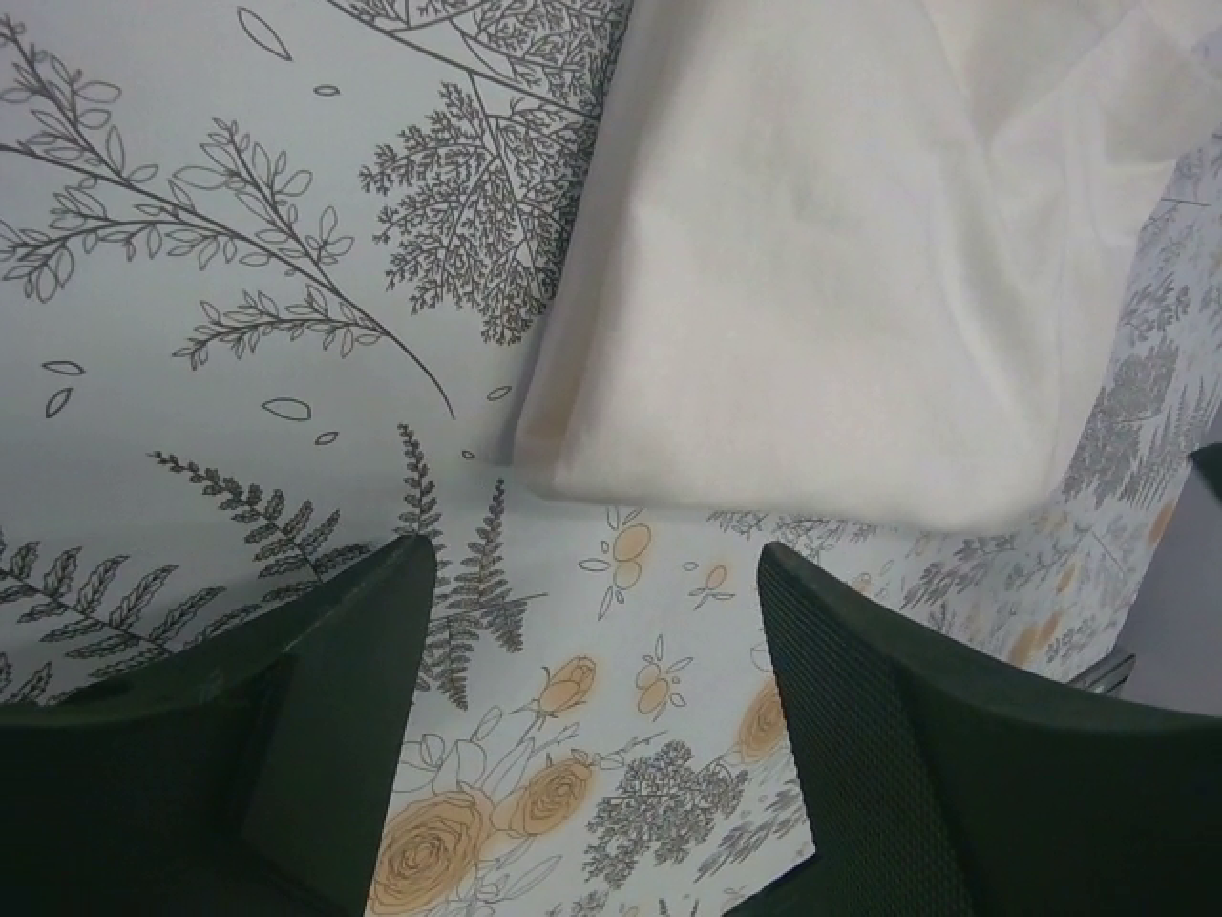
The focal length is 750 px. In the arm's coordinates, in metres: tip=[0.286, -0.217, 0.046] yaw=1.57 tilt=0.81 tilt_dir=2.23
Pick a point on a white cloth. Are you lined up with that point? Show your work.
White cloth: pixel (863, 211)
Going straight down, the gripper lands at: (505, 503)
Offset right in the picture ~ 0.079 m
Offset up in the picture ~ 0.062 m
Picture right, in the arm's axes = (cos(yaw), sin(yaw)) = (cos(1.57), sin(1.57)) = (0.001, 1.000)
Picture up, in the arm's axes = (-sin(yaw), cos(yaw)) = (-1.000, 0.001)
Move = offset right * picture right + offset up * picture up = 0.079 * (0.001, 1.000) + 0.062 * (-1.000, 0.001) = (-0.062, 0.079) m
New position = tip + move = (0.286, -0.217) + (-0.062, 0.079) = (0.224, -0.138) m
Distance to move = sqrt((-0.062)**2 + 0.079**2) = 0.100 m
Lined up (within 0.02 m)? 0.100 >= 0.02, so no
